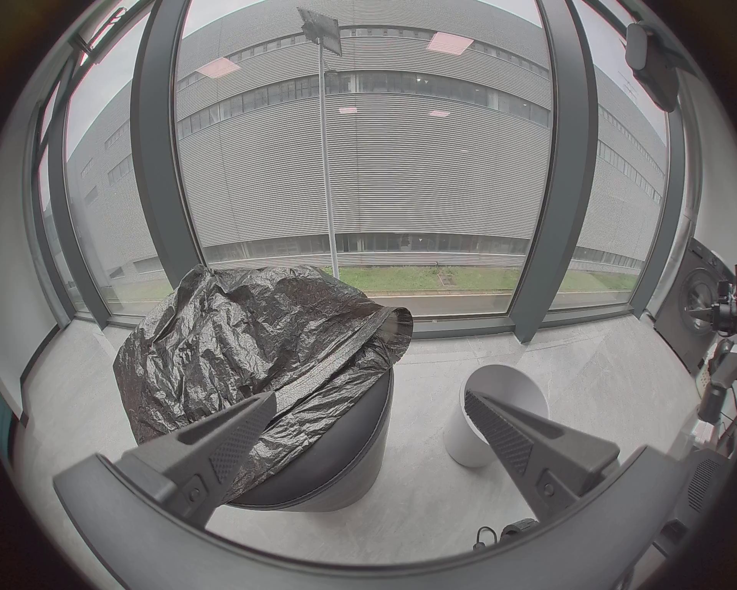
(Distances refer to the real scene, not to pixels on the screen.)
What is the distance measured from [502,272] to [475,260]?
0.157m

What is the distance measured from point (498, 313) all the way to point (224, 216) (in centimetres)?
125.6

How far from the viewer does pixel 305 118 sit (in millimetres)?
474

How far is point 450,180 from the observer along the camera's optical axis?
58.8cm

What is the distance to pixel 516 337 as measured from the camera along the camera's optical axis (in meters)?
0.779

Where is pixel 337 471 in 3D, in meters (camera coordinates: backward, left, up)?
(-0.122, 0.025, -0.134)

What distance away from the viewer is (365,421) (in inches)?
6.11

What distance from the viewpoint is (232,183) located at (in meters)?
0.566

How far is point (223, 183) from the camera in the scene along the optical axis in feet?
1.839

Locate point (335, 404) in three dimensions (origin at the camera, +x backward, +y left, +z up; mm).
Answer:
(-160, 30, -94)

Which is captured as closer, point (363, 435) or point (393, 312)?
point (363, 435)

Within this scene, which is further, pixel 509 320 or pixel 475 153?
pixel 509 320

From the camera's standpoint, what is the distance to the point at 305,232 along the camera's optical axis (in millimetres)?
680

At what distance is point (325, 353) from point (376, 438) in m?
0.096

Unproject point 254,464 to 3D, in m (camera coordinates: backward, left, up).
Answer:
(-0.112, 0.090, -0.130)

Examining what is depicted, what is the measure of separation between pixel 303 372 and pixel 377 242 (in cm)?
59.8

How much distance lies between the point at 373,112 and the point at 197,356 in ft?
2.382

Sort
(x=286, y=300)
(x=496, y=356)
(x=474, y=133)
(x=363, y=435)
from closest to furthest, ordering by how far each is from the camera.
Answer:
(x=363, y=435), (x=286, y=300), (x=474, y=133), (x=496, y=356)

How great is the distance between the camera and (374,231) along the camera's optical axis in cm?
68.6

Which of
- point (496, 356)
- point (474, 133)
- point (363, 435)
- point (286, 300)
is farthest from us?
point (496, 356)

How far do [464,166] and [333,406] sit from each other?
0.755 meters

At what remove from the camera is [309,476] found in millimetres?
115

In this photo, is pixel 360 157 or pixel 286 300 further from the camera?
pixel 360 157
